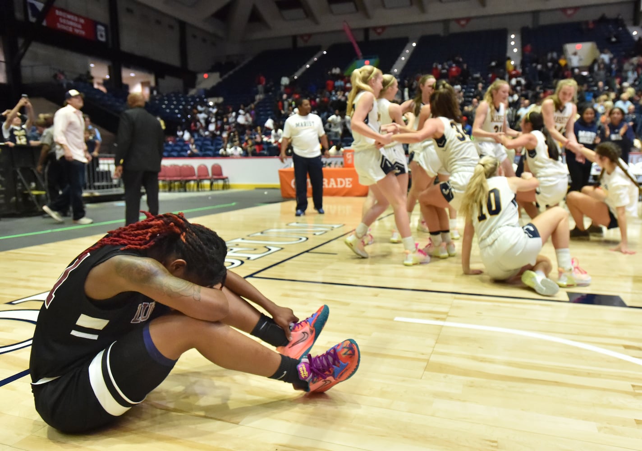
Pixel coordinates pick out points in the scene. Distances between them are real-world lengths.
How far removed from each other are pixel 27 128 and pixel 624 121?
1045cm

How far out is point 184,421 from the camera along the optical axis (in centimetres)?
162

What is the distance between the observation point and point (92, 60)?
20.4 meters

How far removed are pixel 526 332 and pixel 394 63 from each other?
828 inches

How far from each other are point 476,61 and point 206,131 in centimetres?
1135

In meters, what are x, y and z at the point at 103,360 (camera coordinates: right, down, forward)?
(-0.64, 0.40, 1.42)

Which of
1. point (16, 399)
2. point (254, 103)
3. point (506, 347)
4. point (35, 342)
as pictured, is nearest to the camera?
point (35, 342)

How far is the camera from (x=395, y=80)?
13.8 feet

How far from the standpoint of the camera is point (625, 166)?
4230mm

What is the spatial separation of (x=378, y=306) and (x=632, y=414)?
1.41 metres

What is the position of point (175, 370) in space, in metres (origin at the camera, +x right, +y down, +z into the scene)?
(-0.62, 0.61, 2.03)

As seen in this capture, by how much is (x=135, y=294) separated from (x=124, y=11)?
917 inches

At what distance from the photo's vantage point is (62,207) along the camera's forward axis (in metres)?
7.02

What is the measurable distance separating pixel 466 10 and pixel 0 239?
21.8m

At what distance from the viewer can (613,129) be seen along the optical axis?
5.80 metres

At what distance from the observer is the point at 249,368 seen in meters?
1.56

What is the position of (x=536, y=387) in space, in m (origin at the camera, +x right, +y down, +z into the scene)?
(0.80, 0.60, 1.79)

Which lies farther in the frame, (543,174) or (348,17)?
(348,17)

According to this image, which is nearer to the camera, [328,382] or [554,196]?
[328,382]

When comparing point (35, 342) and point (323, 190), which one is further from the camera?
point (323, 190)

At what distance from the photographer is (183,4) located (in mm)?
22438

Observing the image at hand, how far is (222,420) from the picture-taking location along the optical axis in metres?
1.63

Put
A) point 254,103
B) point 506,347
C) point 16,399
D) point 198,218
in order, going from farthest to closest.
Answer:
point 254,103
point 198,218
point 506,347
point 16,399
